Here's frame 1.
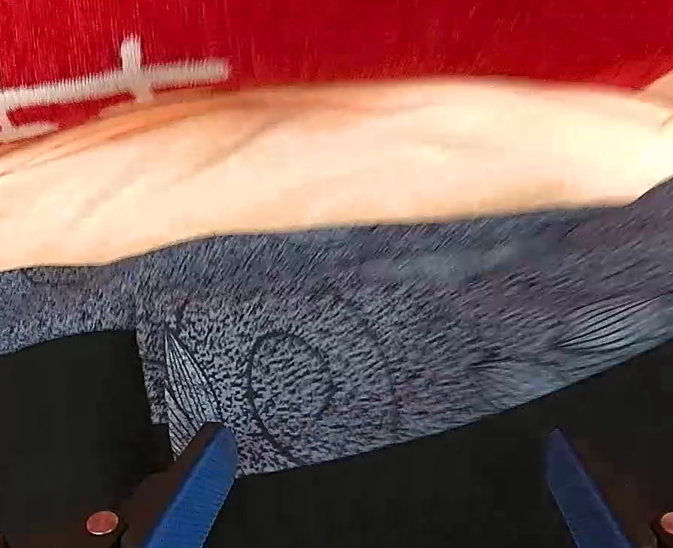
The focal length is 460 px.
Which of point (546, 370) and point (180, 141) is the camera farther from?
point (180, 141)
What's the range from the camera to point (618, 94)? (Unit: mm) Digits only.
222
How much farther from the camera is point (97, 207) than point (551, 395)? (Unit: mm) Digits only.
46
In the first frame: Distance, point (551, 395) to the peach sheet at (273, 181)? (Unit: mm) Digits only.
157
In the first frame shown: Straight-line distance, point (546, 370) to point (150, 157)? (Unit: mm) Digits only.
215
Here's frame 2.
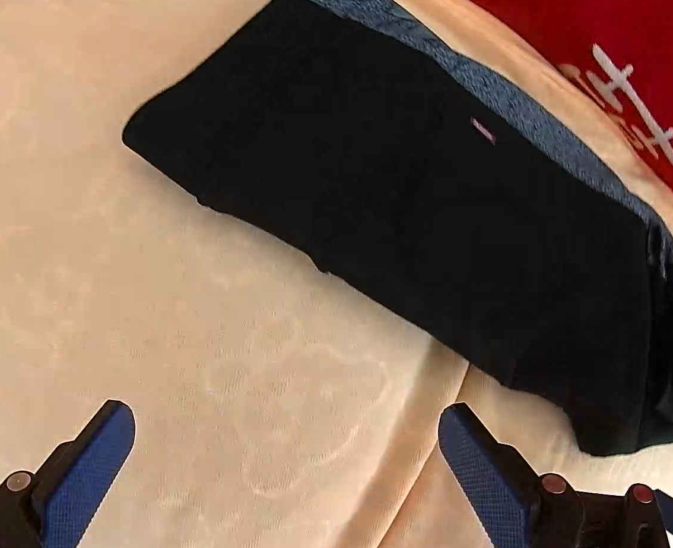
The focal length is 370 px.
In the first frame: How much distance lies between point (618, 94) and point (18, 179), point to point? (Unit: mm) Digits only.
357
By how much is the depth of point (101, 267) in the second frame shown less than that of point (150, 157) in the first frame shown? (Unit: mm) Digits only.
73
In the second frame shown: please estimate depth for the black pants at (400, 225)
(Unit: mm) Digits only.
177
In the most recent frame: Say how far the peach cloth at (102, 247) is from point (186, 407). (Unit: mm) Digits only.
87
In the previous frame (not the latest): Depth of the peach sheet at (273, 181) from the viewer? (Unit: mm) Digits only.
215
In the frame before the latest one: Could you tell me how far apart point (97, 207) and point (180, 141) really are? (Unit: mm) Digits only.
56
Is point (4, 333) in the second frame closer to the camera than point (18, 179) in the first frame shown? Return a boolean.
True
